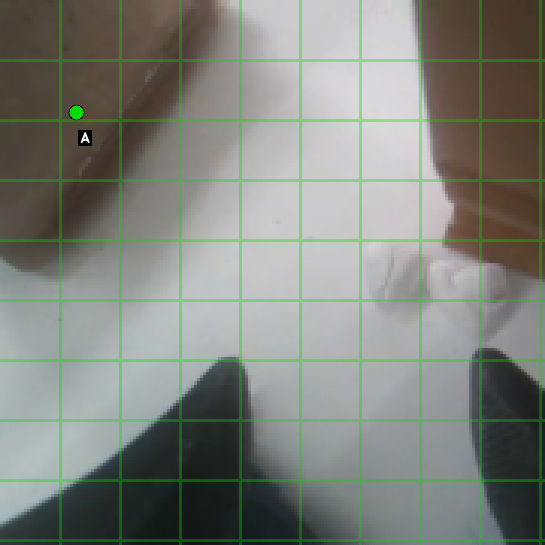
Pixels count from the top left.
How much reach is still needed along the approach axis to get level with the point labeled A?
Estimated 8.6 cm.
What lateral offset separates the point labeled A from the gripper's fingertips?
8.8 cm to the left.
